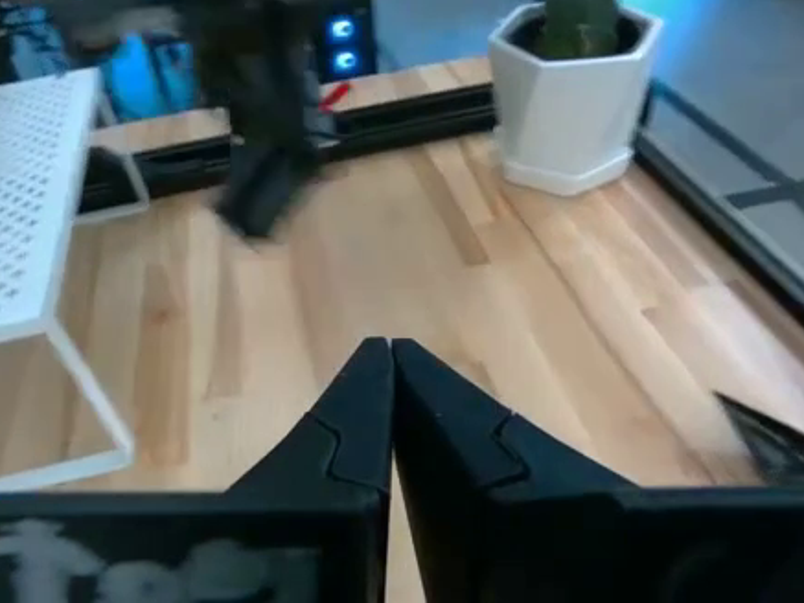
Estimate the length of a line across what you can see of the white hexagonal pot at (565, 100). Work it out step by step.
Real size: about 12.5 cm
Edges: (496, 95), (641, 105)
Size in the image = sqrt((641 - 496)^2 + (105 - 95)^2) = 145 px
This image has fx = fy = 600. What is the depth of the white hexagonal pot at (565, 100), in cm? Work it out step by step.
Distance from the camera = focal length * real size / size in the image = 600 * 12.5 / 145 = 51.7 cm
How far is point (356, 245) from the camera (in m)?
0.552
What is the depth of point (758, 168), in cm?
188.0
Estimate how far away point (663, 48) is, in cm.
253.0
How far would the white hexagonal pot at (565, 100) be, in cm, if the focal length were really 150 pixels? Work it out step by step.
Distance from the camera = focal length * real size / size in the image = 150 * 12.5 / 145 = 12.9 cm
